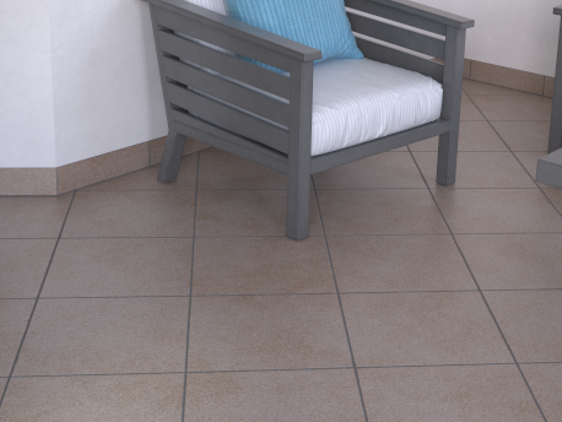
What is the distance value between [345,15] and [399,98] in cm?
42

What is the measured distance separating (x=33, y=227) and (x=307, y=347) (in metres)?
1.10

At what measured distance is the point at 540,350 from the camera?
8.94ft

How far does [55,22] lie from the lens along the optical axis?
346cm

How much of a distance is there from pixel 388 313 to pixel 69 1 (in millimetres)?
1454

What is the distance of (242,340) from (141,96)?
1.33 m

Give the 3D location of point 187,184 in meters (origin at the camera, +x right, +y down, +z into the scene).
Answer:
(-0.32, -0.09, 3.78)

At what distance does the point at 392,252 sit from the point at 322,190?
0.54 metres

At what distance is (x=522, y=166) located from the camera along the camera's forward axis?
4.01m

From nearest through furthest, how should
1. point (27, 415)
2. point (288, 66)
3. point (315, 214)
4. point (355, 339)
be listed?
point (27, 415) < point (355, 339) < point (288, 66) < point (315, 214)

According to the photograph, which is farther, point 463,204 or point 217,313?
point 463,204

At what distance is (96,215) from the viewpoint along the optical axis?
11.5 ft

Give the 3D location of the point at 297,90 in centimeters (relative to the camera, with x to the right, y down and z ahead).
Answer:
(5, -35, 317)

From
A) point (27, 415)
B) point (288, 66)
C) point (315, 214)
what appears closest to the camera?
point (27, 415)

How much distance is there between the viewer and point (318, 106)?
331 cm

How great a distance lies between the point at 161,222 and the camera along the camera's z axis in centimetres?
346

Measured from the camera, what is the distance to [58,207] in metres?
3.56

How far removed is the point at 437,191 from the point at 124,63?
3.79 feet

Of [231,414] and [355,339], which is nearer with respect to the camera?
[231,414]

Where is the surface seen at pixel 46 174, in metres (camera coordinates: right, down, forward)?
(-0.76, -0.12, 3.63)

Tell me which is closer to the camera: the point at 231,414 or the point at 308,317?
the point at 231,414

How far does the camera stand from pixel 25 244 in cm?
329

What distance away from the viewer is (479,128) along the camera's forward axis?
4.44 m
